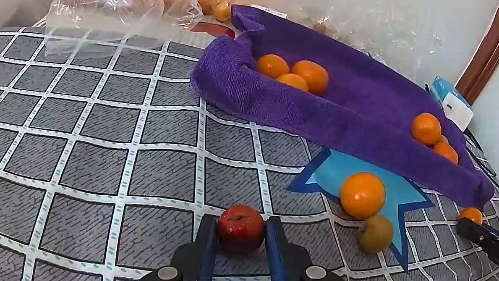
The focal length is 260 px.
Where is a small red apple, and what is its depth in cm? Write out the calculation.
Location: (240, 227)
Opposite edges: (240, 204), (240, 253)
Apparent size = 253 - 204 = 49 px
True size ≈ 2.3 cm
Depth = focal length · true size / apparent size = 260 · 2.3 / 49 = 12.2 cm
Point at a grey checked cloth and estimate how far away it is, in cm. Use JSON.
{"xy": [58, 174], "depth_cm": 12.0}
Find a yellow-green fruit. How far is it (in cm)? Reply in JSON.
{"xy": [375, 237], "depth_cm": 14.0}
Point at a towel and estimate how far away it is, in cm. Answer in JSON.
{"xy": [369, 106], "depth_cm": 28.7}
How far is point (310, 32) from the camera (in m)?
0.33
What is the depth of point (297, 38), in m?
0.32
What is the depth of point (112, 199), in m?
0.12
